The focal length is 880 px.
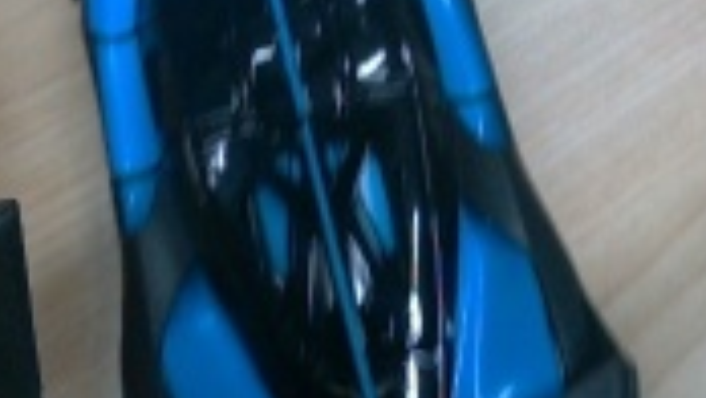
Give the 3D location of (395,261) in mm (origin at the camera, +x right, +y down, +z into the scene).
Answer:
(6, 9, 121)

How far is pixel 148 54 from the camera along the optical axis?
5.50 inches

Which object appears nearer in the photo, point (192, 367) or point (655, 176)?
point (192, 367)

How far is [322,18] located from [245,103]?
0.018 meters

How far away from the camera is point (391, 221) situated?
4.86 inches

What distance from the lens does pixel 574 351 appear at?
119mm

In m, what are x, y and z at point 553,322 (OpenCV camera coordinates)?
(0.028, 0.017, 0.120)

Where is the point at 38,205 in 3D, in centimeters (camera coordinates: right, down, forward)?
(-5.7, 0.1, 16.2)

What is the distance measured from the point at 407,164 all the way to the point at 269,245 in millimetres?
23

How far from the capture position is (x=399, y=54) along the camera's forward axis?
0.133 meters

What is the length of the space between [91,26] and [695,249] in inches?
4.31

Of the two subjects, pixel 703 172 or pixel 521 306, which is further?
pixel 703 172

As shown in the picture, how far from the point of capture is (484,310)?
120 mm

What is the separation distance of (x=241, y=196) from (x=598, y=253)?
6.5 centimetres

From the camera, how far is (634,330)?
14.7cm

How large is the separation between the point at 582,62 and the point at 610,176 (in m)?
0.023

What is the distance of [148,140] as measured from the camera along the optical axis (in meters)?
0.135

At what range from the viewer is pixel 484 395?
0.115m

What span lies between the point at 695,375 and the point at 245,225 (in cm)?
7.9

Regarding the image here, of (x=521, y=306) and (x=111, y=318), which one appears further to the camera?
(x=111, y=318)

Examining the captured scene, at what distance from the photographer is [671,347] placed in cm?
14.6
